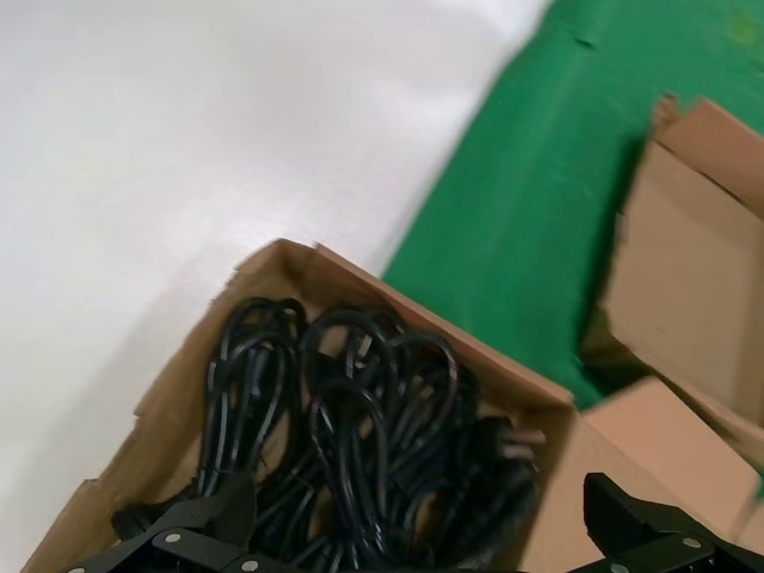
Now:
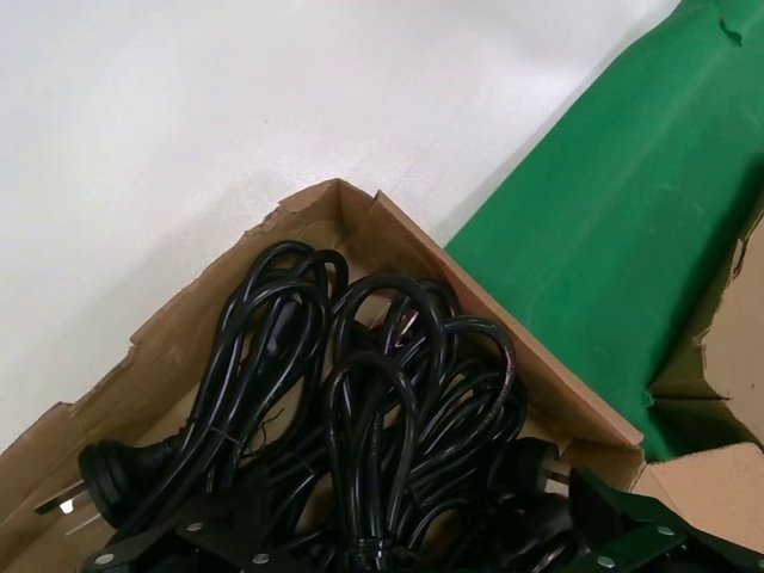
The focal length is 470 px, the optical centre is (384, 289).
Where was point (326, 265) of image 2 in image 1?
[286, 311]
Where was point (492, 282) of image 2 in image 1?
[429, 293]
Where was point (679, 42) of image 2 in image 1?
[543, 57]
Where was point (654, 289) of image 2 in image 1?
[565, 268]
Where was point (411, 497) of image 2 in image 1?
[398, 488]
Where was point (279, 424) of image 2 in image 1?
[276, 454]
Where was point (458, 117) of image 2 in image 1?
[373, 156]
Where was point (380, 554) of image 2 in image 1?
[380, 538]
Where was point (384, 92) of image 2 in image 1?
[304, 148]
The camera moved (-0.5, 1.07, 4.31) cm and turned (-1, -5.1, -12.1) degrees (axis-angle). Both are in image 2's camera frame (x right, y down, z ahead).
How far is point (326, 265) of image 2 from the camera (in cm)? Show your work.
Match in image 1: (286, 311)
Lens distortion: small
With the camera's turn undone = (286, 311) rotated by (1, 5.1, 12.1) degrees = (327, 286)
Parallax in y = 286 - 265 = 21 px
Pixels from centre = 286 - 289 = -3 px
Depth = (focal length * move down - pixels from centre * move ahead) / parallax = (470 * 1.07 - (-3) * 4.31) / 21 = (502.9 - (-12.93)) / 21 = 515.83 / 21 = 24.6 cm
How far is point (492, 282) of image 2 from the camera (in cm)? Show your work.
Match in image 1: (429, 293)
Lens distortion: small
With the camera's turn undone = (429, 293) rotated by (1, 5.1, 12.1) degrees = (470, 299)
Parallax in x = 470 - 492 = -22 px
Pixels from centre = 470 - 384 = 86 px
Depth = (focal length * move right - pixels from centre * move ahead) / parallax = (470 * (-0.5) - 86 * 4.31) / (-22) = (-235 - 370.66) / (-22) = -605.66 / (-22) = 27.5 cm
